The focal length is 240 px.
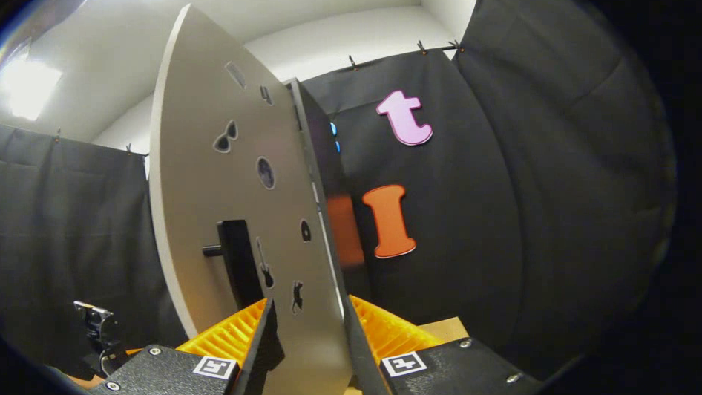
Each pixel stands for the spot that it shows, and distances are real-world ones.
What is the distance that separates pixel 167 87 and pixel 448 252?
1.097m

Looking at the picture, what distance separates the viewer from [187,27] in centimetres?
16.9

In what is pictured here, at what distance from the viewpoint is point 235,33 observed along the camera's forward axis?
1526 millimetres

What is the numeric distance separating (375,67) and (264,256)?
4.283 feet

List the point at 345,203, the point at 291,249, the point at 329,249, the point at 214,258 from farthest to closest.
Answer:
the point at 345,203 > the point at 329,249 > the point at 291,249 > the point at 214,258

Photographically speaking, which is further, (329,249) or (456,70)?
(456,70)

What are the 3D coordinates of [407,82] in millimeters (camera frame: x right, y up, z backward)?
(329, 685, -1121)

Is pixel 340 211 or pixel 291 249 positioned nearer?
pixel 291 249

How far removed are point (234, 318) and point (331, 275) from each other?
388 millimetres

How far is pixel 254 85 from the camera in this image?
347 mm

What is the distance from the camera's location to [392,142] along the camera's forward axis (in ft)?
3.519

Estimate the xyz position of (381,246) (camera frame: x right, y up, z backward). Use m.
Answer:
(0.138, -0.237, -1.006)

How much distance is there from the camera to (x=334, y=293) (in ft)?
1.532

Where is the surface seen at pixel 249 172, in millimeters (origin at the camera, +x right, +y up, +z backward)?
(-122, 34, -266)

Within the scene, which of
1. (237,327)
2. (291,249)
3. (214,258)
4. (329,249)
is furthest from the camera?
(329,249)

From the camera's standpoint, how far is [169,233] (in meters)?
0.128

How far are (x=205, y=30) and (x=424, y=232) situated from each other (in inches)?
41.17

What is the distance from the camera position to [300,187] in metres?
0.435

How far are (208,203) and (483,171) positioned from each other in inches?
44.68

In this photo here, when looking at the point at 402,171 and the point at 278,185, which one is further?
the point at 402,171

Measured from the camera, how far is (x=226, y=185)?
8.46 inches

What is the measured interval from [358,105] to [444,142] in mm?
471

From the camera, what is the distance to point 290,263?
1.020 feet
